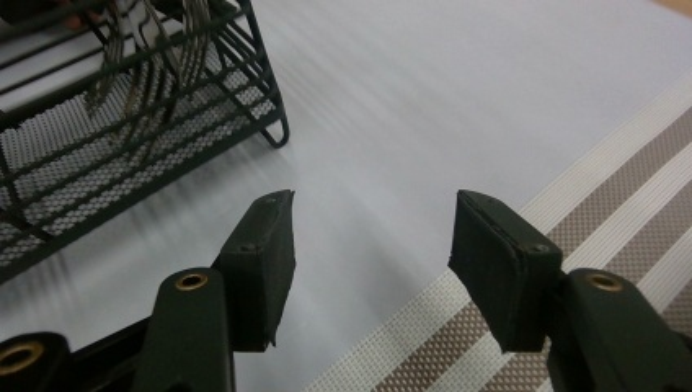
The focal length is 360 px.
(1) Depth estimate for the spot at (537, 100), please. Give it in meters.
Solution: 0.18
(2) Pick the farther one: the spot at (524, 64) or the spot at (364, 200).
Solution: spot at (524, 64)
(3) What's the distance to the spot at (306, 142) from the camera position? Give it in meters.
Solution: 0.18
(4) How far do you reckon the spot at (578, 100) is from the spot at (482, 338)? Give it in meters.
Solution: 0.14
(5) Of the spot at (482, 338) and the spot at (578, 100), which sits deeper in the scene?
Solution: spot at (578, 100)
